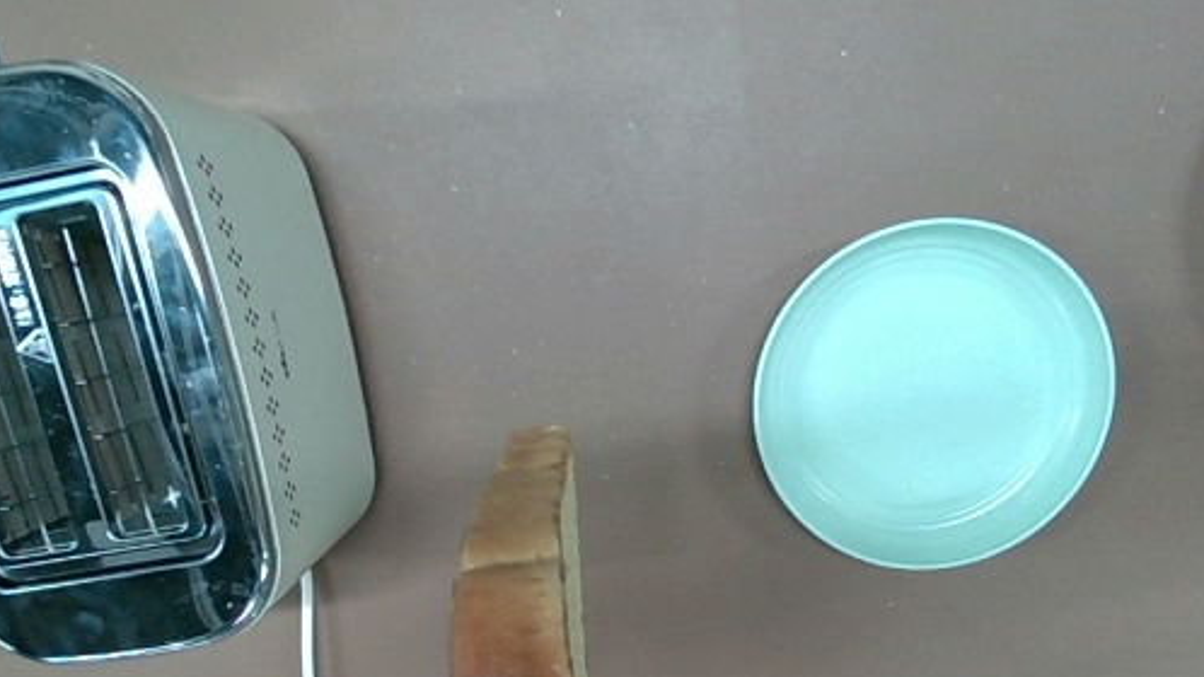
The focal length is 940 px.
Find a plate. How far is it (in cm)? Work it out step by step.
Pixel: (934, 388)
Edge pixels: (755, 394), (1113, 394)
Span in the image = 1113 - 755 = 358 px
Real span: about 19.8 cm
Depth = focal length * real span / span in the image = 940 * 19.8 / 358 = 52.0 cm
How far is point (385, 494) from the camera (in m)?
0.580
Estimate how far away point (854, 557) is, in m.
0.571
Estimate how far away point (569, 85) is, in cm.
51.6
